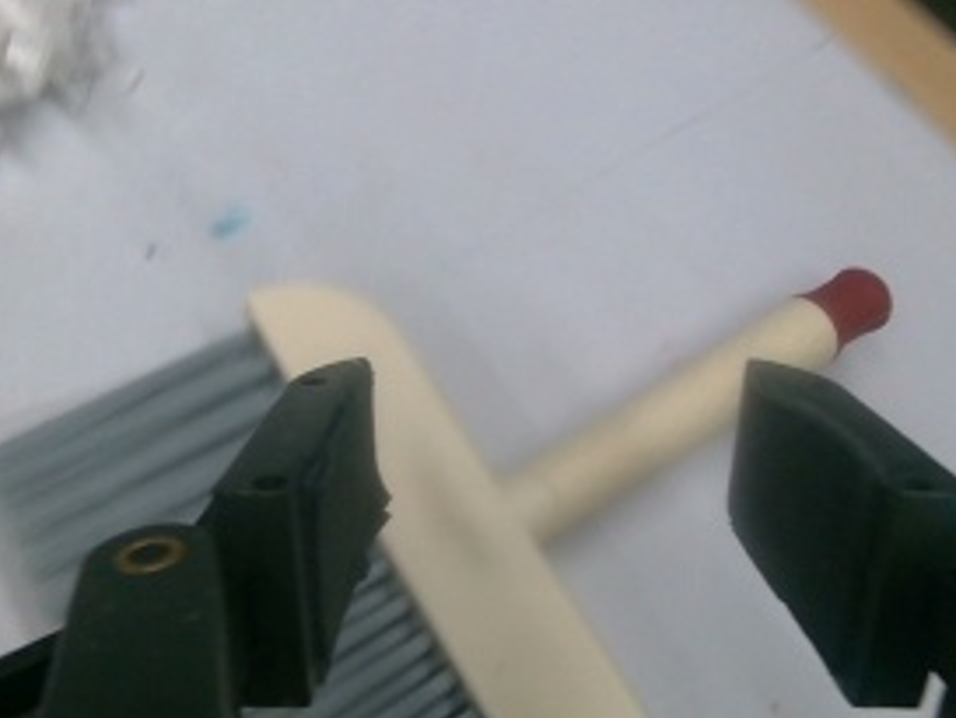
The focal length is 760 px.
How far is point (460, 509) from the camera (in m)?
0.181
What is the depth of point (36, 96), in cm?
22.3
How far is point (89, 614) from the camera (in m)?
0.063
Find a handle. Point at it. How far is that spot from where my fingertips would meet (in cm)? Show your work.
Where the fingertips would meet: pixel (556, 439), depth ≈ 11.2 cm
Handle: pixel (667, 411), depth ≈ 22.6 cm
Forward = object depth − fingertip depth = 22.6 − 11.2 = 11.4 cm
Right of the fingertips ≈ 4.2 cm
Down from the fingertips ≈ -0.2 cm
Straight-line distance = √(forward² + right² + down²) = √(11.4² + 4.2² + (-0.2)²) = 12.2 cm
